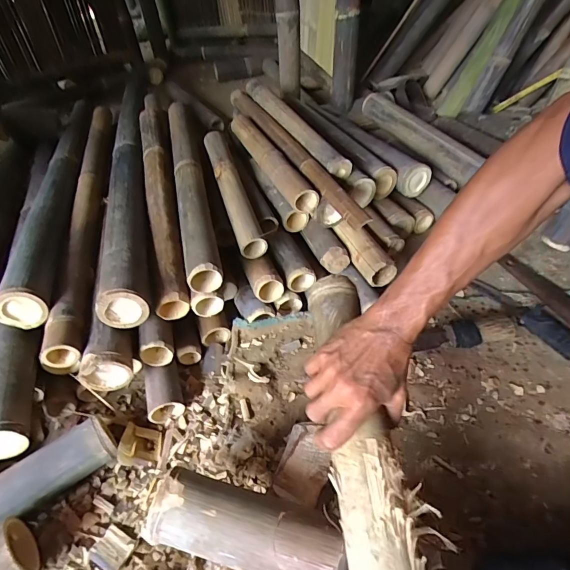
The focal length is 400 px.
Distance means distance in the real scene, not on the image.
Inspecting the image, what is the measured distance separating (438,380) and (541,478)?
184mm

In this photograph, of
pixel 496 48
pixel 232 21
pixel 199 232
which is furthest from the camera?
pixel 232 21

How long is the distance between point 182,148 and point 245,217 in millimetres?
259

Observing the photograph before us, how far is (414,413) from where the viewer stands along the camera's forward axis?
0.625 metres

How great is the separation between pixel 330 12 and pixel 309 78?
0.256 metres

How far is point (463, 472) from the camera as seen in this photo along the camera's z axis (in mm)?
559

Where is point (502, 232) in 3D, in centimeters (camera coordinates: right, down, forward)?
(20.0, -4.8, 36.6)

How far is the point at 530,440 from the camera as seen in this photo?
0.584 metres

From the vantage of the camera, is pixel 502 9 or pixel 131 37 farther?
pixel 131 37

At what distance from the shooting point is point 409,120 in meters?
1.077

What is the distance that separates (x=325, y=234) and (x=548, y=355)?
1.452 feet

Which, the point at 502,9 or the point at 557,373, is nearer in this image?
the point at 557,373

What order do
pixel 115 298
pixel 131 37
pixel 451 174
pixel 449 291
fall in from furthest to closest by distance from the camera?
pixel 131 37
pixel 451 174
pixel 115 298
pixel 449 291

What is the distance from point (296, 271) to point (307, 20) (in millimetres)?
1130

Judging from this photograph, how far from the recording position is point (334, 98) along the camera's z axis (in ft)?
4.215

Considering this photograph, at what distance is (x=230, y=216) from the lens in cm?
75.2

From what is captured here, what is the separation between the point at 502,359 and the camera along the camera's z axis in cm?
67.8

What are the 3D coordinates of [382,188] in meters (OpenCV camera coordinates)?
(0.216, -0.214, 0.882)

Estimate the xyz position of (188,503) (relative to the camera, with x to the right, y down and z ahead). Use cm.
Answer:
(-10.4, 23.6, 43.0)

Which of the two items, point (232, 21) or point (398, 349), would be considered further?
point (232, 21)

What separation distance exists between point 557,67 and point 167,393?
4.991 ft

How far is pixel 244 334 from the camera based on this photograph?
2.389 feet

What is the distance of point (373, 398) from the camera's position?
39.2 centimetres
